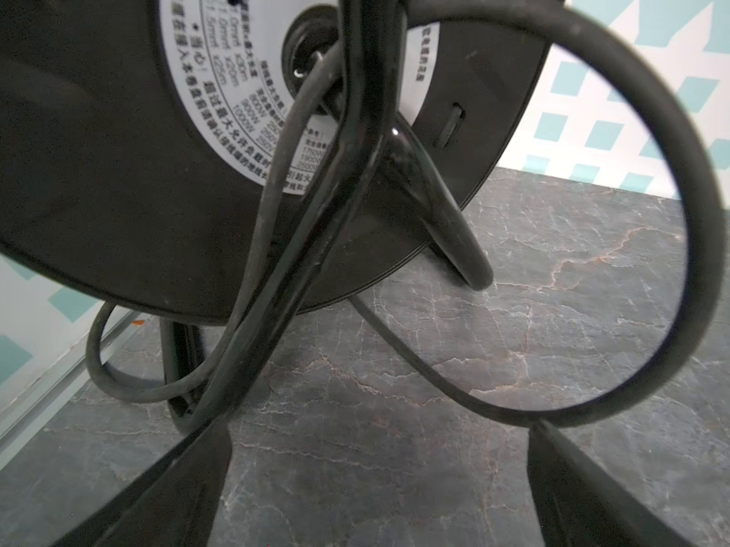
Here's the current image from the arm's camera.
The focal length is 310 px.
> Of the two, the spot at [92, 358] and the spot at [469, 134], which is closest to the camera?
the spot at [469, 134]
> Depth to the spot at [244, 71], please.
10.3 cm
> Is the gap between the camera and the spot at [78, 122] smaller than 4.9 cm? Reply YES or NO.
NO
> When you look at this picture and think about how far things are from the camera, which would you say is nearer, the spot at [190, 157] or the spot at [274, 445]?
the spot at [190, 157]
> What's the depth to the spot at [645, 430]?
17.6 cm
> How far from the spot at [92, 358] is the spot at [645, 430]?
33.9 cm
